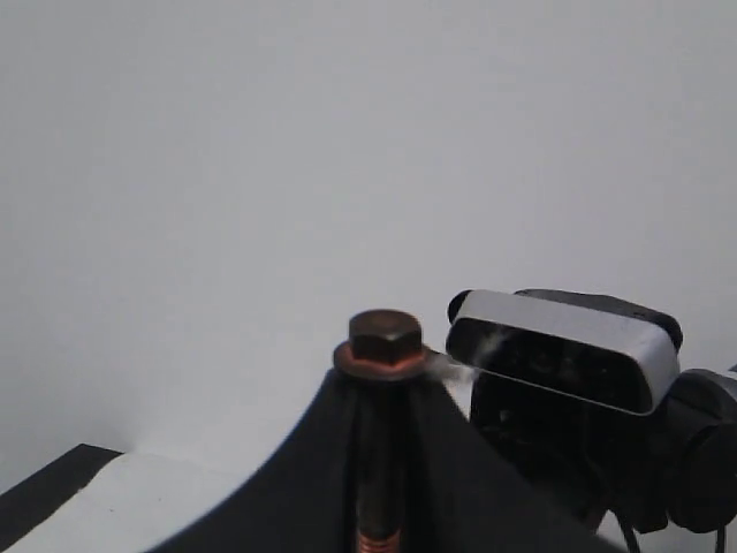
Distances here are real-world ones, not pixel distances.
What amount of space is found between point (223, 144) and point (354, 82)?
16.0cm

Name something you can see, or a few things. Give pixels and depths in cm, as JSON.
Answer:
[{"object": "bolt", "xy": [382, 343], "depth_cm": 10.8}]

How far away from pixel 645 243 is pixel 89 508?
666mm

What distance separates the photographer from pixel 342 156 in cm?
59.2

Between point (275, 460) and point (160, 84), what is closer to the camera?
point (275, 460)

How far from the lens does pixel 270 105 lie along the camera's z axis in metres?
0.594

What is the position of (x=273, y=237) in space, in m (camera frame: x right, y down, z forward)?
(-0.108, -0.016, 0.636)

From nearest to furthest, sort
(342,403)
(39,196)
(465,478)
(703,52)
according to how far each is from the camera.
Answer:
1. (465,478)
2. (342,403)
3. (703,52)
4. (39,196)

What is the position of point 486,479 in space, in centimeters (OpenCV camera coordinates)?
(1.6, 3.1, 7.7)

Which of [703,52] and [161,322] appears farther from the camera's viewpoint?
[161,322]

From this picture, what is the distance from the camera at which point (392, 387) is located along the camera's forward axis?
0.346 feet

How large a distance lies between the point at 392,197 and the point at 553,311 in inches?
15.76

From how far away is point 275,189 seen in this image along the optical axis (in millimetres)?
619

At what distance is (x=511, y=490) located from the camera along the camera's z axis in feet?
0.245

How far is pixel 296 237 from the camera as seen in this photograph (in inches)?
24.78

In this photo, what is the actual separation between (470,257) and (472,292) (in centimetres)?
38.0

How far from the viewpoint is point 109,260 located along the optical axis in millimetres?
693

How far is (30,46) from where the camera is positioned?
638mm
